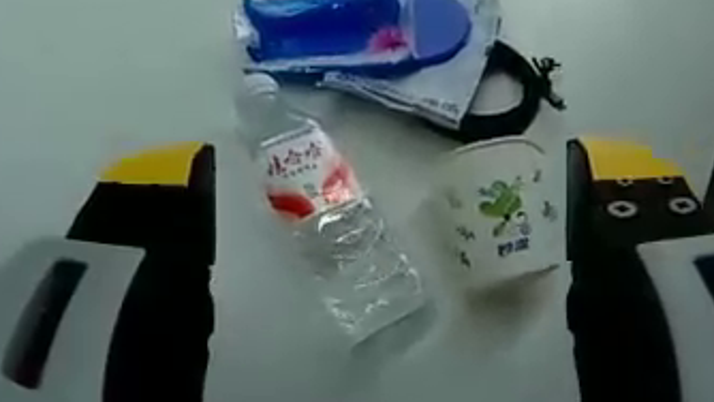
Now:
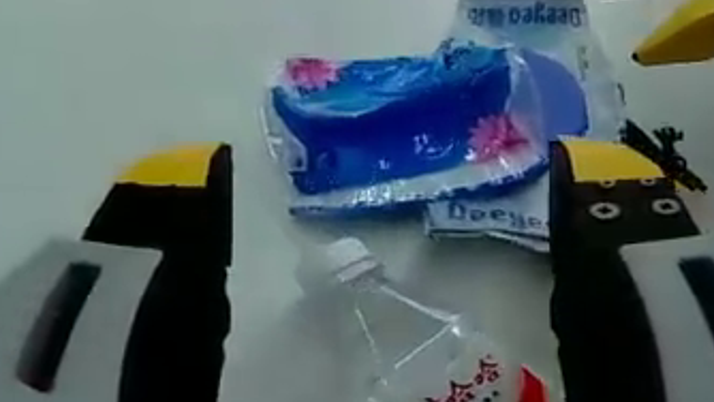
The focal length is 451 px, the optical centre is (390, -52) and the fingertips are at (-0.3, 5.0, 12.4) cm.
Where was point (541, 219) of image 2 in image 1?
[404, 92]
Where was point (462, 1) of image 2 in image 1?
out of view
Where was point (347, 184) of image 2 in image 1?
[284, 58]
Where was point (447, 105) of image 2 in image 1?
[357, 15]
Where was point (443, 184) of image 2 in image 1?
[343, 62]
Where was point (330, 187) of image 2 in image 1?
[272, 58]
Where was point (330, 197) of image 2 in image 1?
[271, 64]
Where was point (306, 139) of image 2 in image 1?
[261, 29]
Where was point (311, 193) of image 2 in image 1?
[259, 61]
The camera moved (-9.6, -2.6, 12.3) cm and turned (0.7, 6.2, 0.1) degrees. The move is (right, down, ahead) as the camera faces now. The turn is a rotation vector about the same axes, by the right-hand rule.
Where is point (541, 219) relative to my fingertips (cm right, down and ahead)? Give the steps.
In image 1: (404, 92)
Lens distortion: too large to triangulate
Depth: about 18.2 cm
Right of the camera: about 7.4 cm
Down from the camera: about 13.2 cm
Offset = (right, down, depth) - fingertips = (7.4, 13.2, 18.2) - (-0.3, 5.0, 12.4) = (7.7, 8.2, 5.8) cm
Between the fingers? no
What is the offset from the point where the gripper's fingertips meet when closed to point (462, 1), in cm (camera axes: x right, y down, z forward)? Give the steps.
In image 1: out of view, so can't triangulate
Depth: about 35.6 cm
Right of the camera = (x - centre x) * depth / focal length = (462 - 390) * 35.6 / 451 = 5.7 cm
Down from the camera = (y - centre y) * depth / focal length = (1 - (-52)) * 35.6 / 451 = 4.2 cm
Offset = (right, down, depth) - fingertips = (5.7, 4.2, 35.6) - (-0.3, 5.0, 12.4) = (6.0, -0.8, 23.2) cm
Between the fingers? no
